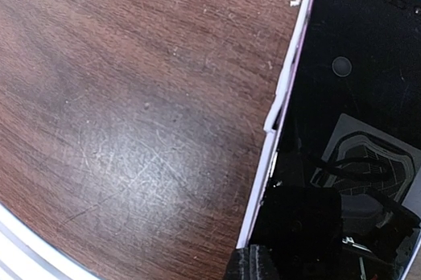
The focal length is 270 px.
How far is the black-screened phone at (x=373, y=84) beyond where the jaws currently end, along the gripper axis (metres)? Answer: Around 0.024 metres.
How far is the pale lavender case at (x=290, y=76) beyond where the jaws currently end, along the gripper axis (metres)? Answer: Around 0.028 metres.
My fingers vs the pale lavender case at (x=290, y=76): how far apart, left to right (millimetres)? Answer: Right: 13 millimetres.
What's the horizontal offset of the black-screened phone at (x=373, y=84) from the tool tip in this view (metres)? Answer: Right: 0.042 metres.
